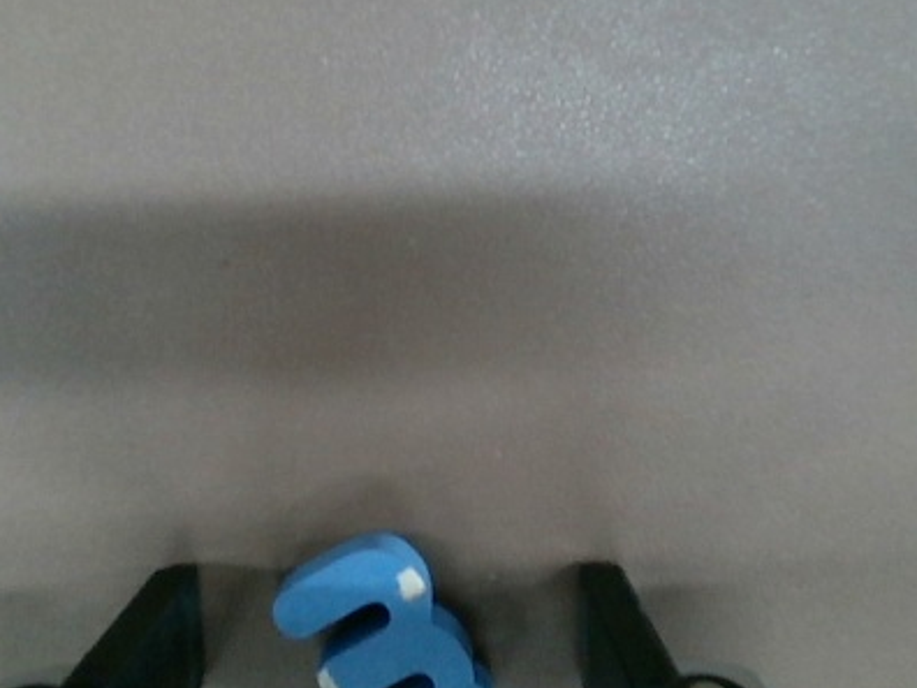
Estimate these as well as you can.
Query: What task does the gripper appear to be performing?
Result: Picking up a small object
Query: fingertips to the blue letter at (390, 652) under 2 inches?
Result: yes
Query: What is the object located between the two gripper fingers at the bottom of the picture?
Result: A blue, curved, letter-like piece
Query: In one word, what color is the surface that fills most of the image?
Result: Gray
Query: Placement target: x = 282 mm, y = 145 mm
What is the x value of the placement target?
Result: The x value of the placement target is 282 mm.
